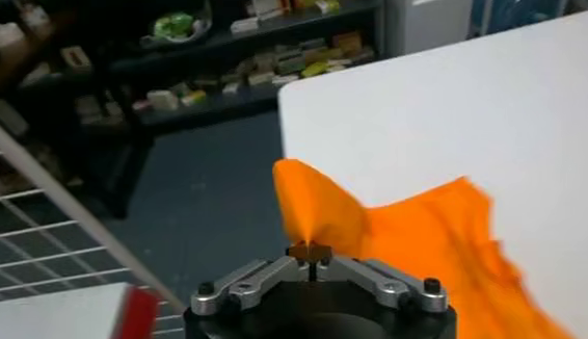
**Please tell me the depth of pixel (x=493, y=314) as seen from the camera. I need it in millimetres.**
285 millimetres.

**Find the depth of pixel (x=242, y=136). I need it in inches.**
73.1 inches.

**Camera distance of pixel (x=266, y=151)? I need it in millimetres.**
1741 millimetres.

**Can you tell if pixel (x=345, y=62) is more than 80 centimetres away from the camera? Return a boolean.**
True

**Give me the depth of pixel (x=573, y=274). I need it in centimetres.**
30.0 centimetres.

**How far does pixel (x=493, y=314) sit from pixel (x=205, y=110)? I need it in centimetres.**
174.3 centimetres.

